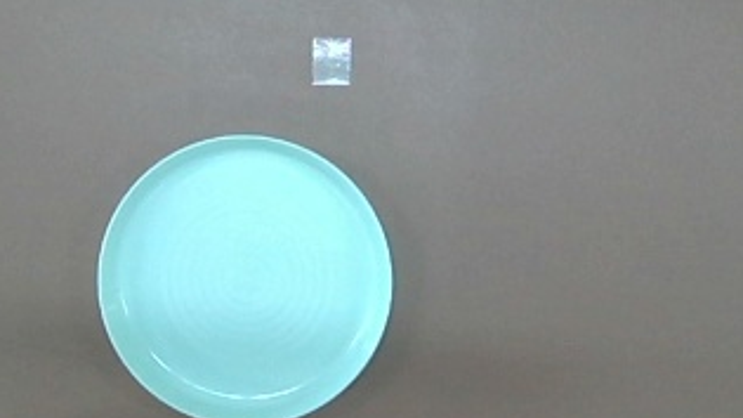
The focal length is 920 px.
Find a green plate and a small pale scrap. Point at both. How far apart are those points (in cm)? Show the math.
Green plate: at (241, 260), depth ≈ 58.7 cm
Small pale scrap: at (331, 53), depth ≈ 57.9 cm
Offset in the image plane ≈ 14.3 cm
Depth offset = 58.7 - 57.9 = 0.8 cm
Distance = √(offset in the image plane² + depth offset²) = √(14.3² + 0.8²) = 14.3 cm
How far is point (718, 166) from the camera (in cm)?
58.9
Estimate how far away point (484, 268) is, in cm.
59.3
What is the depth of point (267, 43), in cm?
57.8
